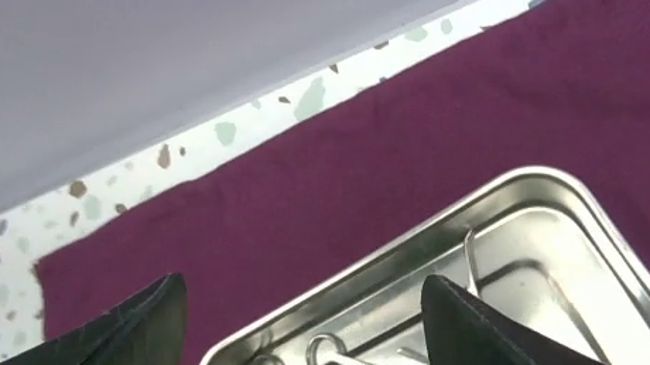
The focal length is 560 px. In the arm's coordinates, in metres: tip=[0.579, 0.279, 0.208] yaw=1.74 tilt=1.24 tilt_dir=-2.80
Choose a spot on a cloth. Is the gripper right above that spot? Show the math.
Cloth: at (615, 85)
Where the gripper would land: (454, 351)
Error right in the image ≈ 0.101 m
Error up in the image ≈ 0.137 m
Image right, in the arm's axes = (cos(yaw), sin(yaw)) = (cos(1.74), sin(1.74)) = (-0.168, 0.986)
Image up, in the arm's axes = (-sin(yaw), cos(yaw)) = (-0.986, -0.168)
Move = error right × image right + error up × image up = 0.101 × (-0.168, 0.986) + 0.137 × (-0.986, -0.168) = (-0.152, 0.077) m
Target = tip + move = (0.579, 0.279) + (-0.152, 0.077) = (0.427, 0.356) m
Distance to move = √((-0.152)² + 0.077²) = 0.170 m
Lined up (within 0.02 m)? 0.170 ≥ 0.02, so no
